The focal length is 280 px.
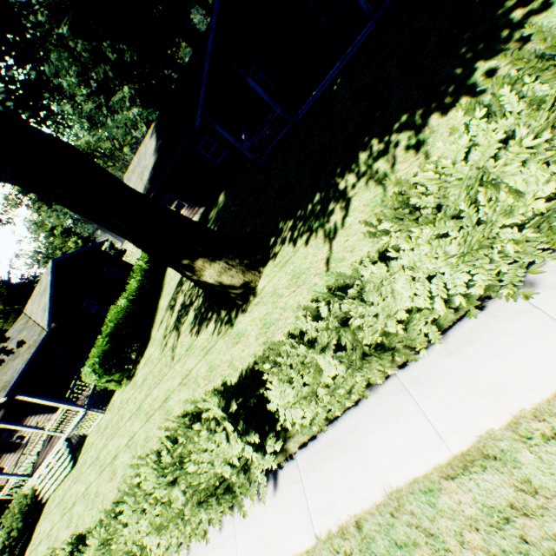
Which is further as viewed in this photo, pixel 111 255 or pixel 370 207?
pixel 111 255

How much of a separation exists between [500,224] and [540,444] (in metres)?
2.32

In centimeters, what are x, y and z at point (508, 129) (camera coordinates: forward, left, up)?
(334, -277, 179)

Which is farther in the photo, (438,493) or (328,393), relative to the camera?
(328,393)

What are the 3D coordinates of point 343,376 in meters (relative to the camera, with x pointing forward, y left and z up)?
(4.36, -1.03, -1.54)

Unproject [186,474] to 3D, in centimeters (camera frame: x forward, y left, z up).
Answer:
(489, 161, -346)

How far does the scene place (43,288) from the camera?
19.7 m

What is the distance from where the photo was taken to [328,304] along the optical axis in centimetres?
479

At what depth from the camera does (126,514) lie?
6109mm

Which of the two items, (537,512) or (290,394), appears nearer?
(537,512)

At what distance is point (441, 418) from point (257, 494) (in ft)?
11.5

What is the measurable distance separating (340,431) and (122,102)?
3201 centimetres

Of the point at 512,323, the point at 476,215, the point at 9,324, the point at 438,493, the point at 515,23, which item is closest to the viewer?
the point at 438,493

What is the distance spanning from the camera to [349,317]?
14.4ft

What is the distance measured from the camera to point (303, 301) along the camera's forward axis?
6.60m

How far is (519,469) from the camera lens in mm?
2668

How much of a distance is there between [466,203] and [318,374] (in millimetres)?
3035

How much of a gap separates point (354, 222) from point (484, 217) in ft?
11.0

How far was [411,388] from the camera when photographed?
12.3 ft

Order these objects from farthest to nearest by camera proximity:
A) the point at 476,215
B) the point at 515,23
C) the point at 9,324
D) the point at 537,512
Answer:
1. the point at 9,324
2. the point at 515,23
3. the point at 476,215
4. the point at 537,512

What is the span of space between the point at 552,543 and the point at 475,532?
1.90 ft

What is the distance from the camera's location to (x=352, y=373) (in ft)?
12.6

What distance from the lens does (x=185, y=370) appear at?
32.7 ft
